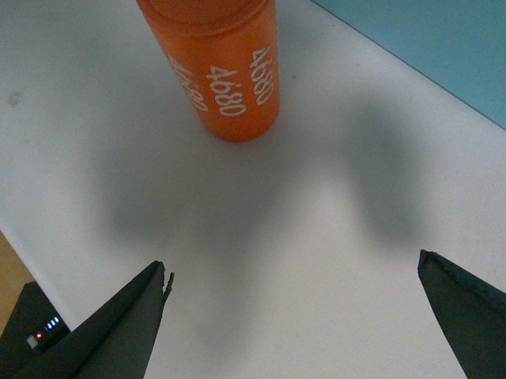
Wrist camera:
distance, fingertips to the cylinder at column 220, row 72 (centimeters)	7.2
